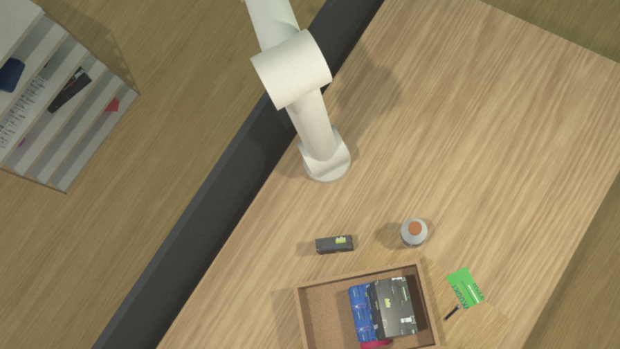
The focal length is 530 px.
Prompt: In this picture, how far from the camera is the box at (334, 244), in m? A rough figure will do. Number only.
Response: 1.3

Prompt: How much distance separates the camera from the card at (465, 288), in m? A rough figure will do. Number only.
Response: 1.3

Prompt: Estimate the depth separation of the spot at (235, 5) relative to the bottle at (413, 233). Give it in m. A rough figure will do. Number only.
Response: 1.2

Prompt: Estimate the real-world distance between the spot at (276, 230) and the card at (465, 288). Give it in m. A rough figure will do. Number only.
Response: 0.5

Prompt: depth from camera for the spot at (423, 239)
Give it in m. A rough figure will do. Number only.
Response: 1.2

Prompt: Please identify which of the spot at (618, 39) and the spot at (243, 254) is nearest the camera.
Response: spot at (243, 254)

Prompt: Between the spot at (276, 230) and the spot at (201, 105), what's closest to the camera?
Response: spot at (276, 230)

Prompt: how far between the spot at (243, 254) and the bottle at (413, 233)
Give it in m. A rough figure will do. Number only.
Response: 0.4

